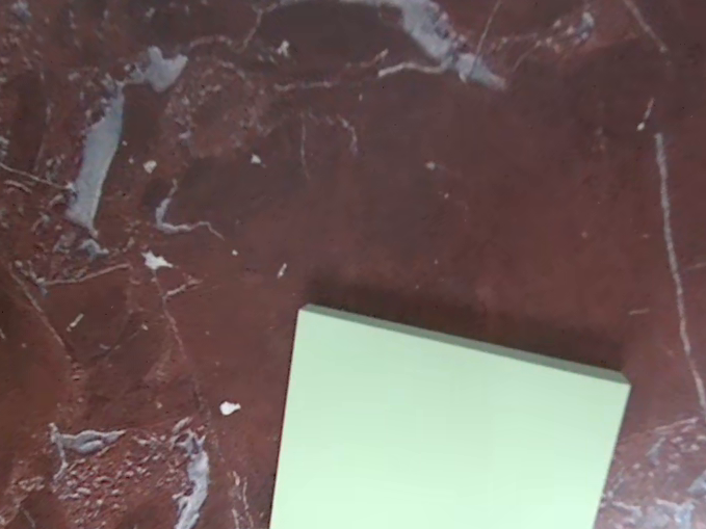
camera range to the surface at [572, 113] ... 16 cm.
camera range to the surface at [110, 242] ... 19 cm.
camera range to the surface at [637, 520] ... 16 cm.
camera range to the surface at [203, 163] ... 18 cm.
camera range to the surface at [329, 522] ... 17 cm.
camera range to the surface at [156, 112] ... 18 cm.
